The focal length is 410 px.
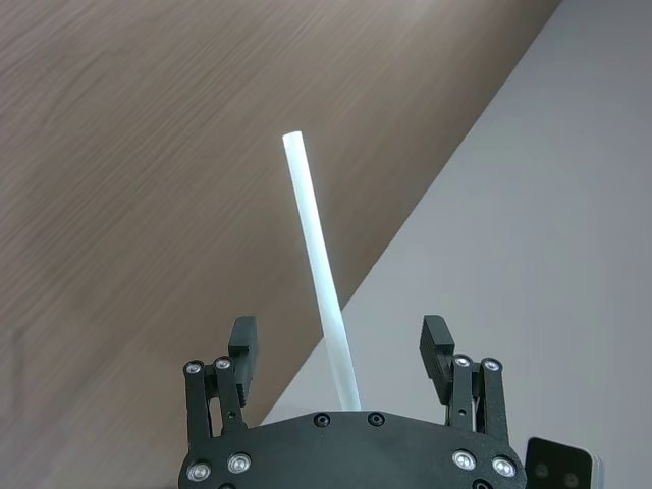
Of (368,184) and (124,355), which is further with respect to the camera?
(368,184)

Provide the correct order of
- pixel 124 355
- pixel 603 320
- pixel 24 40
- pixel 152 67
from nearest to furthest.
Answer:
1. pixel 24 40
2. pixel 152 67
3. pixel 124 355
4. pixel 603 320

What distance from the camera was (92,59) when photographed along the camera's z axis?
0.865 ft

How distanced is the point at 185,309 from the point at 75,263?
0.13 meters

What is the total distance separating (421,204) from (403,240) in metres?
0.07

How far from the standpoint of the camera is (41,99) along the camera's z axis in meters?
0.25

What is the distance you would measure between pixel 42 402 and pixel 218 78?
32.1 cm

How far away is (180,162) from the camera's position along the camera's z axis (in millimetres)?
355

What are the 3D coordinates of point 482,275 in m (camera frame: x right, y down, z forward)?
(0.225, 0.042, 0.585)

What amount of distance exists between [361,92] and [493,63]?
363 millimetres

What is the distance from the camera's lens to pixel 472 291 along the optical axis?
22.81 inches

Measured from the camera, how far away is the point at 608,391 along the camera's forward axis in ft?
1.59

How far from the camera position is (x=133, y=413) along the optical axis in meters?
0.44

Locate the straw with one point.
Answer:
[321,276]

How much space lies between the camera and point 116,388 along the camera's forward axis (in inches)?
16.07

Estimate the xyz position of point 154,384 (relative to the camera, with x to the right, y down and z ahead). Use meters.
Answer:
(-0.189, 0.152, 0.440)

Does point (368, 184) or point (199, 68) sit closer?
point (199, 68)

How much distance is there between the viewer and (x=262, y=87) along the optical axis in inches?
14.77
